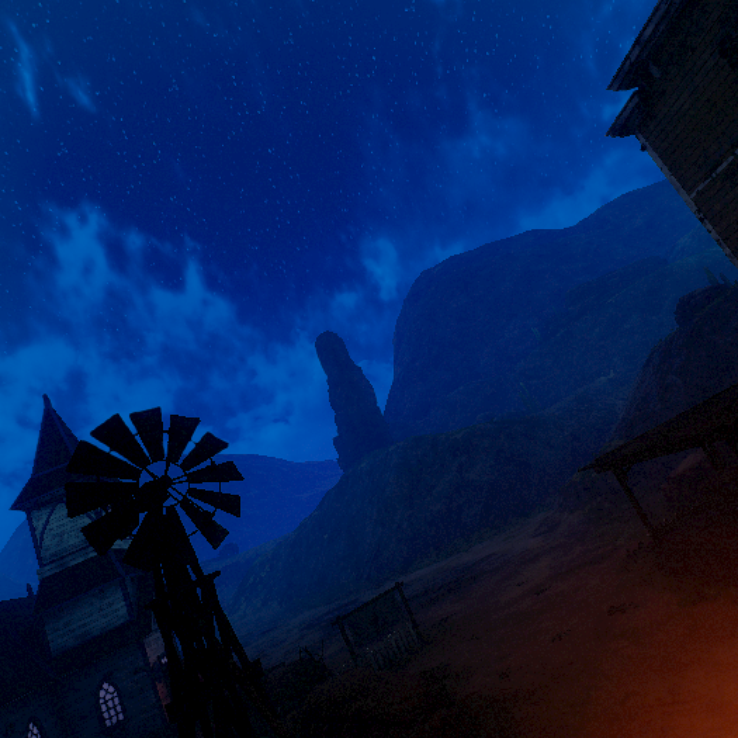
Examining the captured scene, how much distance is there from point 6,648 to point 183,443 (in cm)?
2217

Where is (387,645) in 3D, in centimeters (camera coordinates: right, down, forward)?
(71, 1044, 1613)

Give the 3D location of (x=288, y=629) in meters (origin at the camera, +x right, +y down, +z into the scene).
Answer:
(-7.18, 23.60, 39.08)

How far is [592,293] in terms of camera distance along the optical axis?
2968 inches

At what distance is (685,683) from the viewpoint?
7687mm

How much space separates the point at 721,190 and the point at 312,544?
62255mm

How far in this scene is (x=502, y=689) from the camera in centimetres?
1054

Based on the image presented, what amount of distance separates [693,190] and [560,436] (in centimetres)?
3762

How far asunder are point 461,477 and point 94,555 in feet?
107

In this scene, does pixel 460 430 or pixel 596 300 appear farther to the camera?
pixel 596 300

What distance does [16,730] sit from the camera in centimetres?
1702

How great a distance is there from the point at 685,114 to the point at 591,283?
72.0 meters

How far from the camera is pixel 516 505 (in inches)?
1557

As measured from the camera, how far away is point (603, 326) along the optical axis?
66985mm

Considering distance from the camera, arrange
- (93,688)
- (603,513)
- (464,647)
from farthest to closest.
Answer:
(603,513)
(93,688)
(464,647)

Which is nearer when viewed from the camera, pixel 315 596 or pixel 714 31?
pixel 714 31

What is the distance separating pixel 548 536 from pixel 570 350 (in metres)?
51.6

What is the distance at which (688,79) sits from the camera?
1148 cm

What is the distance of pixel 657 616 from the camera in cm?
1052

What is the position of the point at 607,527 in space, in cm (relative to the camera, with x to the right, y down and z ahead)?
(1134, 759, 2058)

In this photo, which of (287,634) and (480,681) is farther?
(287,634)

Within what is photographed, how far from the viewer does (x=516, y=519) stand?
125ft

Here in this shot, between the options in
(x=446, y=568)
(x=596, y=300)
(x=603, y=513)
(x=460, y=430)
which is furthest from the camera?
(x=596, y=300)
